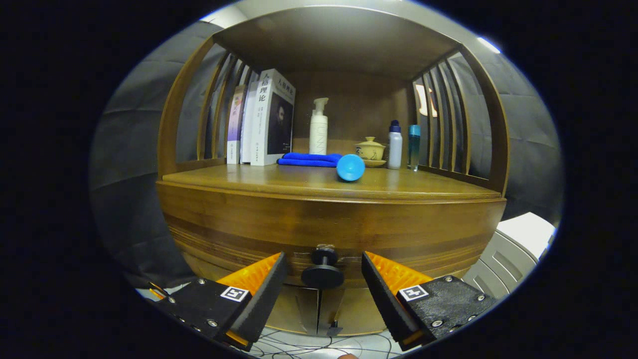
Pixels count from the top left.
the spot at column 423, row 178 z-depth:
23.7 cm.
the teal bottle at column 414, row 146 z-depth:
37.6 cm.
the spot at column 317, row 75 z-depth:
42.4 cm.
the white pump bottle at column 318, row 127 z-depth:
37.1 cm.
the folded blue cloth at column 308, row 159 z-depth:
34.2 cm.
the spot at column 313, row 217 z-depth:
14.5 cm.
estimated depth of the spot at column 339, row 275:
11.3 cm.
